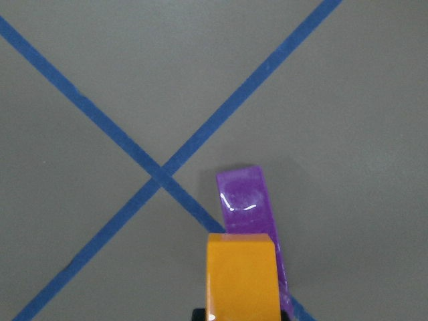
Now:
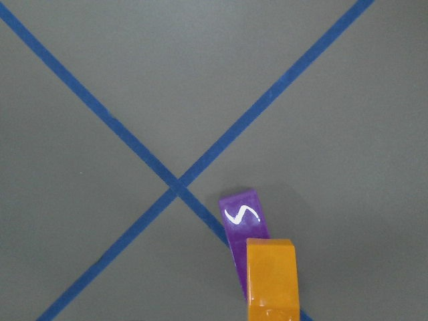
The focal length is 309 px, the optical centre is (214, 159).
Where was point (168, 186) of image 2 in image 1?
[150, 176]
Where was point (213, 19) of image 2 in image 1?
out of view
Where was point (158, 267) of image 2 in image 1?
[139, 271]
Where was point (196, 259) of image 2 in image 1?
[185, 260]
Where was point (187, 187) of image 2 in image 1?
[172, 176]
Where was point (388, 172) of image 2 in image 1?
[400, 153]
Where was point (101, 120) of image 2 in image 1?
[67, 98]
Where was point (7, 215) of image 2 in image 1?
out of view
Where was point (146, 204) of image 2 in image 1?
[123, 198]
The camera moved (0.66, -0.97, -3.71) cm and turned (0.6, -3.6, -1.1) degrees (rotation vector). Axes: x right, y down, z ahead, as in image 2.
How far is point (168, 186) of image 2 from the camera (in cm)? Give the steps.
Match in image 1: (150, 176)
Lens distortion: small
Without the rotation = (150, 176) rotated by (-0.6, 3.6, 1.1) degrees = (170, 178)
Shift in y = 178 - 186 = -8 px, too small to triangulate
Depth: about 26.2 cm
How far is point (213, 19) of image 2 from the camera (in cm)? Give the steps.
Match in image 1: out of view, so can't triangulate
Depth: about 25.6 cm
